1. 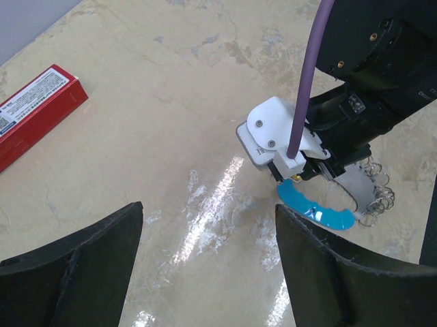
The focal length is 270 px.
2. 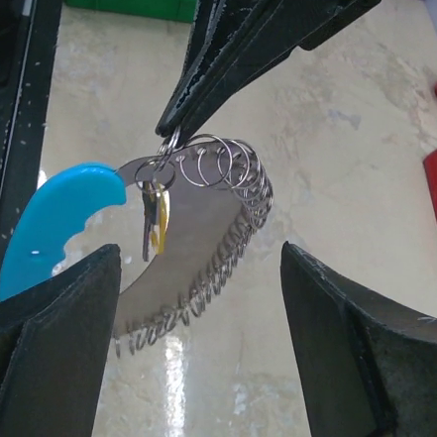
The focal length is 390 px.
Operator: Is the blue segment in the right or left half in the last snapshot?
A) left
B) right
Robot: A
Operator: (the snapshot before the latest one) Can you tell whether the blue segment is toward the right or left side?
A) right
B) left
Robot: A
